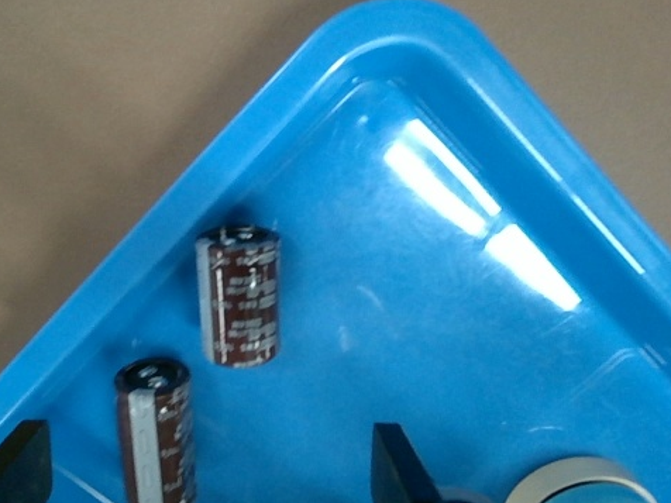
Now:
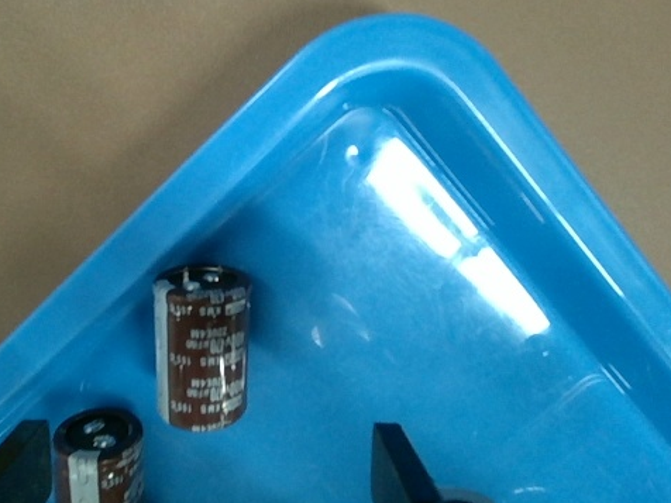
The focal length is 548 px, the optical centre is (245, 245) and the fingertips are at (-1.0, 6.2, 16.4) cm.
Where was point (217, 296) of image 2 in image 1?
[251, 248]
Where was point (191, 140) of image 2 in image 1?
[223, 115]
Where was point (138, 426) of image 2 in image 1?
[186, 370]
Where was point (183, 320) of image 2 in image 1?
[223, 270]
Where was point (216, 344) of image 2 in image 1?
[252, 290]
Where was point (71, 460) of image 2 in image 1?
[131, 397]
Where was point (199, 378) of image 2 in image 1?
[239, 320]
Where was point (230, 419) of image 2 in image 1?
[266, 356]
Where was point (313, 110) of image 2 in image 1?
[324, 86]
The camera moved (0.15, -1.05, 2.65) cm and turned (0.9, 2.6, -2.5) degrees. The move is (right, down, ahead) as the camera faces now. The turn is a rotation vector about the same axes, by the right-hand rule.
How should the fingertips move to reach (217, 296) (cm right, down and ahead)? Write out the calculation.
In image 1: (251, 248)
Lens distortion: small
With the camera's turn undone = (251, 248) rotated by (-0.9, -2.6, 2.5) degrees = (226, 256)
Parallax in y = 256 − 296 = -40 px
Pixels from centre = 256 − 245 = 11 px
Depth = (focal length × move down − pixels from centre × move ahead) / parallax = (548 × (-1.05) − 11 × 2.65) / (-40) = (-575.4 − 29.15) / (-40) = -604.55 / (-40) = 15.1 cm
Right of the camera = (x − centre x) × depth / focal length = (217 − 245) × 15.1 / 548 = -0.8 cm
Down from the camera = (y − centre y) × depth / focal length = (296 − 245) × 15.1 / 548 = 1.4 cm
Offset = (right, down, depth) − fingertips = (-0.8, 1.4, 15.1) − (-1.0, 6.2, 16.4) = (0.2, -4.8, -1.3) cm
If I closed now, would that point be between the fingertips? no
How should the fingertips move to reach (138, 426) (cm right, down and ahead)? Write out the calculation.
In image 1: (186, 370)
Lens distortion: small
With the camera's turn undone = (186, 370) rotated by (-0.9, -2.6, 2.5) degrees = (155, 377)
Parallax in y = 377 − 426 = -49 px
Pixels from centre = 377 − 245 = 132 px
Depth = (focal length × move down − pixels from centre × move ahead) / parallax = (548 × (-1.05) − 132 × 2.65) / (-49) = (-575.4 − 349.8) / (-49) = -925.2 / (-49) = 18.9 cm
Right of the camera = (x − centre x) × depth / focal length = (138 − 245) × 18.9 / 548 = -3.7 cm
Down from the camera = (y − centre y) × depth / focal length = (426 − 245) × 18.9 / 548 = 6.2 cm
Offset = (right, down, depth) − fingertips = (-3.7, 6.2, 18.9) − (-1.0, 6.2, 16.4) = (-2.7, 0.0, 2.5) cm
If I closed now, would that point be between the fingertips? no
